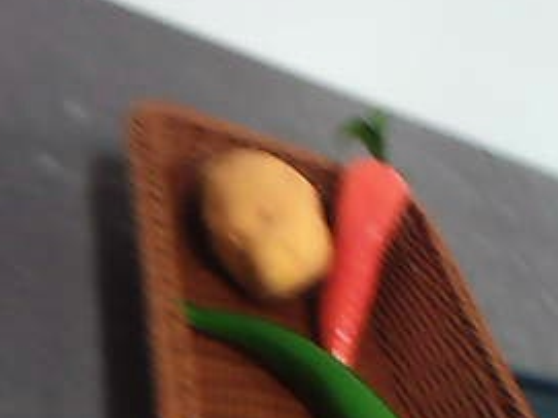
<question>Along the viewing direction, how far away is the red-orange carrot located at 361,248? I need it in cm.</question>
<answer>~51.7 cm.</answer>
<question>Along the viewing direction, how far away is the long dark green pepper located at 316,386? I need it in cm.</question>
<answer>~44.4 cm.</answer>
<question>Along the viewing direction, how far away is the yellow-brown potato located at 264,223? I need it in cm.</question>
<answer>~47.3 cm.</answer>
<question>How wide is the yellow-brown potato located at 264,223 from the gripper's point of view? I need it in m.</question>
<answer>~0.063 m.</answer>
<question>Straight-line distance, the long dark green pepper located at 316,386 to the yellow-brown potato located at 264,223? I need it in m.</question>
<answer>~0.090 m.</answer>
